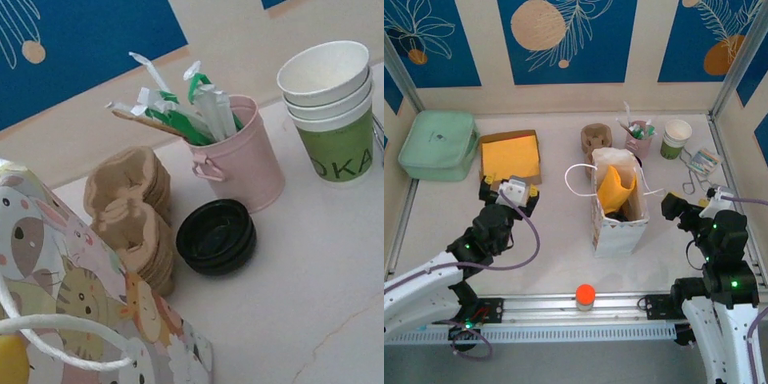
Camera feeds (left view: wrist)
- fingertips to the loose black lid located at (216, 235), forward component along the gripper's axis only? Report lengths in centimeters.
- 32.5 cm
